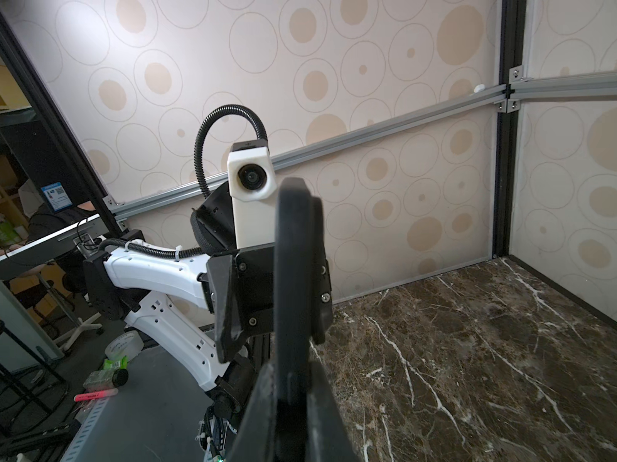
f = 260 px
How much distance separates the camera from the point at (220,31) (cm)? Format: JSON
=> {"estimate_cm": 53.9}
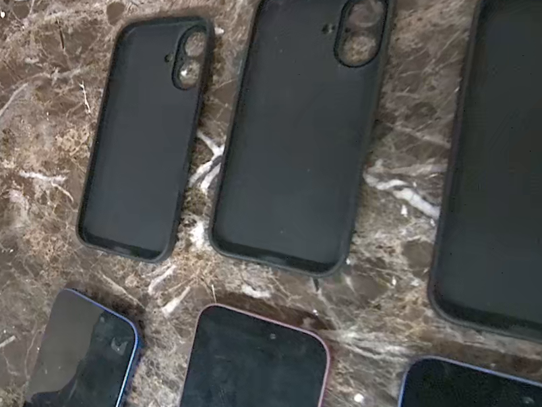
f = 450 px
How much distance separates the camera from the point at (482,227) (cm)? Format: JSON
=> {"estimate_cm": 24.3}
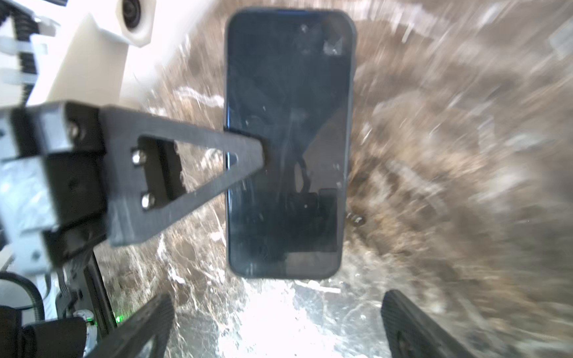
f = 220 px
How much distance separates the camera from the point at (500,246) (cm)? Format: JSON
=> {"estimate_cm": 17.0}
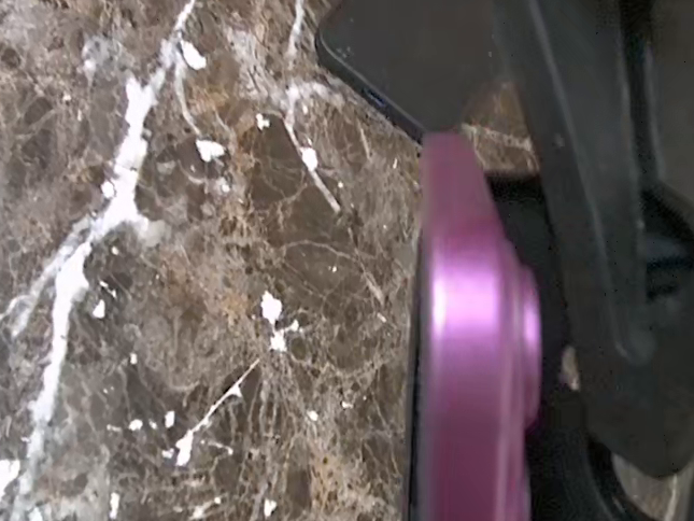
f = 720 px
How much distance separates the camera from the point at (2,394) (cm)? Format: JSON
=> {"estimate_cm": 24.1}
